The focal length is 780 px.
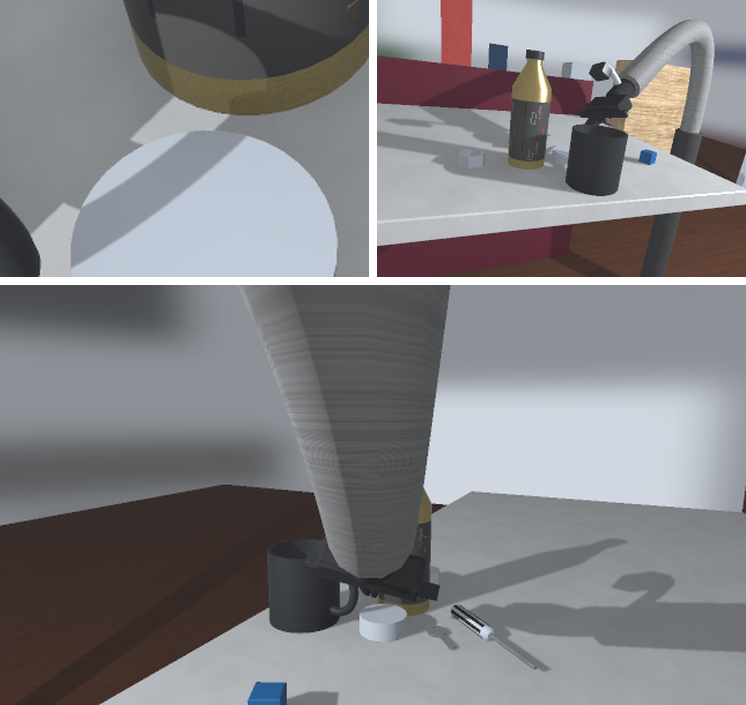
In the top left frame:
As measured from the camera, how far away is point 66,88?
0.702 feet

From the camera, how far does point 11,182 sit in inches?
7.85

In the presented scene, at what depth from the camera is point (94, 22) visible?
8.89 inches

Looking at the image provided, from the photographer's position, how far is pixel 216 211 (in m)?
0.16

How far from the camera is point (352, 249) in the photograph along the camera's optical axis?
178 millimetres

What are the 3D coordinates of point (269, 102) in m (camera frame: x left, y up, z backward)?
(-0.021, 0.009, -0.196)

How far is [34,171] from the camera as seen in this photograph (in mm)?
200

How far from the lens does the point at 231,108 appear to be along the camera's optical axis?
0.654 feet

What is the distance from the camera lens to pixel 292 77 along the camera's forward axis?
0.622 feet

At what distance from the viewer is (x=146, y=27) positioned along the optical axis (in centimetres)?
18.9
